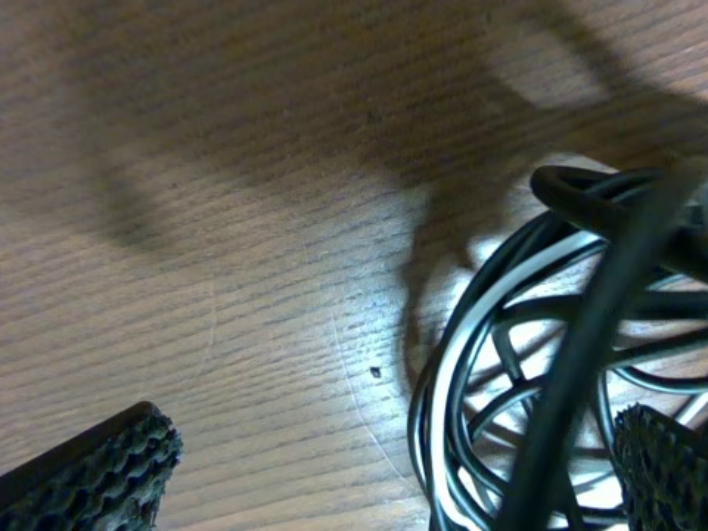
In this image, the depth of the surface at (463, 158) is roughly 116 mm.
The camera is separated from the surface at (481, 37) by 105 mm.
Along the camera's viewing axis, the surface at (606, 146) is 113 mm out.
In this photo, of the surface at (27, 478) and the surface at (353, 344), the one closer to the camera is the surface at (27, 478).
